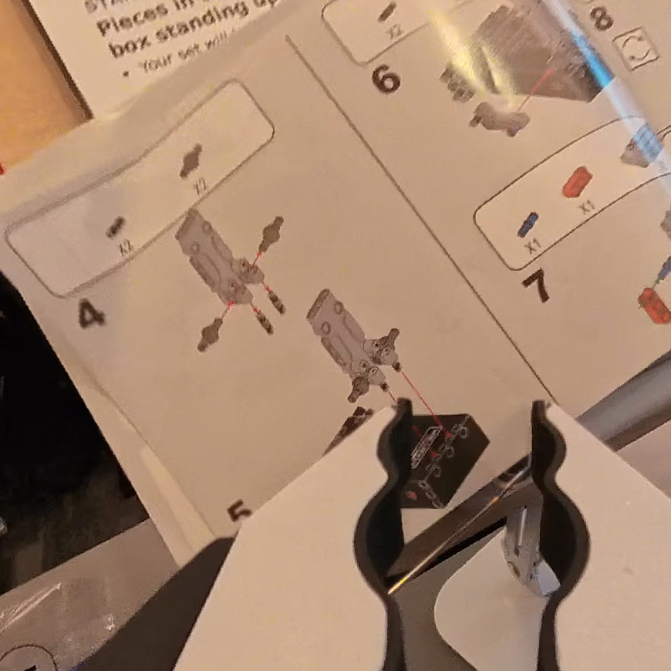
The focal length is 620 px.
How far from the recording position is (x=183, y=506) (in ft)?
0.548

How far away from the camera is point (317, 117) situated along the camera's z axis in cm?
17.5

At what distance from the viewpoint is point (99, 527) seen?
1.740 metres

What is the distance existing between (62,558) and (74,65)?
1744mm

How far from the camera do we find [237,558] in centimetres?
9.0

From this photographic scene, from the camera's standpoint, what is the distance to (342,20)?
0.180m

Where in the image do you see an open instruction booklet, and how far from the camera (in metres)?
(455, 153), 0.164 metres

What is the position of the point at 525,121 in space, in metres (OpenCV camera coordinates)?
(0.049, -0.051, 0.163)

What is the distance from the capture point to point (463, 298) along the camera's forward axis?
155 mm

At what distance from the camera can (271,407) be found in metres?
0.164

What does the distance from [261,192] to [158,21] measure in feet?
0.202

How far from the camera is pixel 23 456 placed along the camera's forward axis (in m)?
1.864

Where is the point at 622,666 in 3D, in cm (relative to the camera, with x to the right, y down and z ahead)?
(3.3, 3.8, 6.1)
